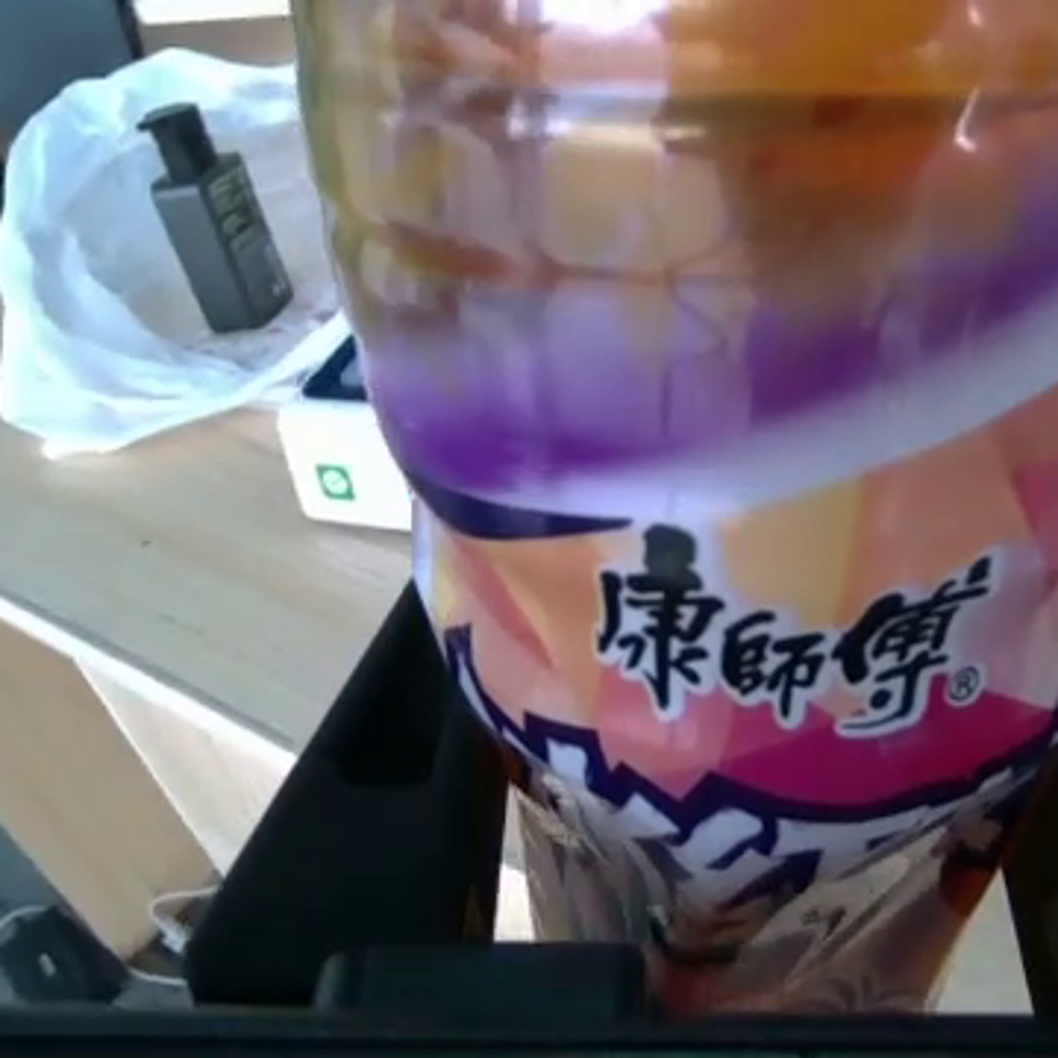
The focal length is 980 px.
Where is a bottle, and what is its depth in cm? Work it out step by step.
Location: (210, 210)
Edges: (169, 233), (257, 199)
Span in the image = sqrt((257 - 169)**2 + (233 - 199)**2) = 94 px
Real span ~ 5.8 cm
Distance = focal length * real span / span in the image = 980 * 5.8 / 94 = 60.5 cm
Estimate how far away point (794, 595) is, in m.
0.065
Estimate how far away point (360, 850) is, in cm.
7.8
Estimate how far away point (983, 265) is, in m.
0.056
